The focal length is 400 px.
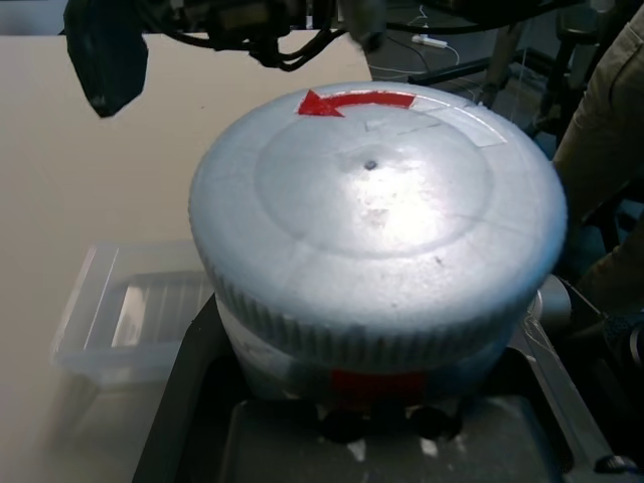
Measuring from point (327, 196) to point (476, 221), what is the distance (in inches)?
0.91

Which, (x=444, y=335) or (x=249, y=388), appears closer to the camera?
(x=444, y=335)

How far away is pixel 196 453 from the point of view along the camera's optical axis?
68 mm

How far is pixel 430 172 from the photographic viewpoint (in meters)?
0.067

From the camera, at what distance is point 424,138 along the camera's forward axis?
72mm

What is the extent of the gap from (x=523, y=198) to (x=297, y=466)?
0.179 ft

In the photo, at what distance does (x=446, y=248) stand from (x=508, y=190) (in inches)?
0.65

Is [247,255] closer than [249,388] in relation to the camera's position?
Yes

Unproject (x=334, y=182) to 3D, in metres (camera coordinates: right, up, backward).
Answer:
(0.002, 0.010, -0.065)

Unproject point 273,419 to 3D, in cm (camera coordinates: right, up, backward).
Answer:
(-0.8, -3.0, -6.7)

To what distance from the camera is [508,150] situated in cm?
7.1

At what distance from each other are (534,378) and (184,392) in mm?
64

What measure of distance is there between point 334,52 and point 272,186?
65.1 cm

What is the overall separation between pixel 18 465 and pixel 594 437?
10.87 inches

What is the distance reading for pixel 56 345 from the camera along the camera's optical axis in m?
0.257

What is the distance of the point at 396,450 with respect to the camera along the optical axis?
6.0 centimetres

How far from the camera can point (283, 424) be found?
2.59 inches

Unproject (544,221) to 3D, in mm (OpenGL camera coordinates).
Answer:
(34, 3, -61)

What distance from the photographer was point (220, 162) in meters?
0.071

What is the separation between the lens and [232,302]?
61 mm
